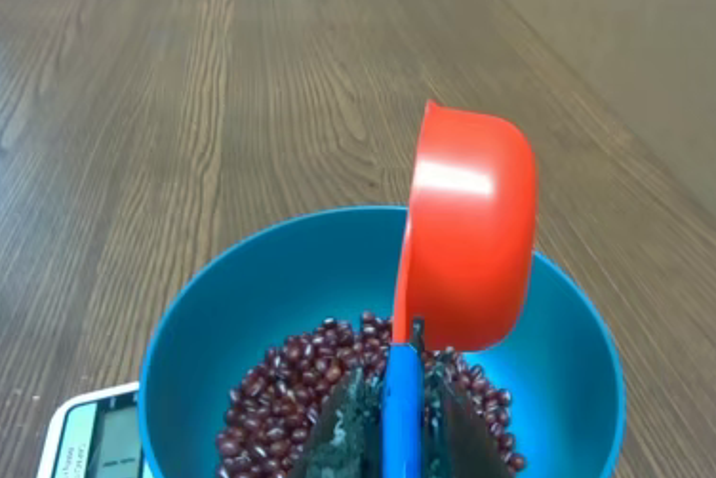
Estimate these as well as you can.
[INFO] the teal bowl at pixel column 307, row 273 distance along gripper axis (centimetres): 17.3
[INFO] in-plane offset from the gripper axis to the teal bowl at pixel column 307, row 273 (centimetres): left: 5.3 / down: 8.5
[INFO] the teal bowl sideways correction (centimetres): left: 5.3
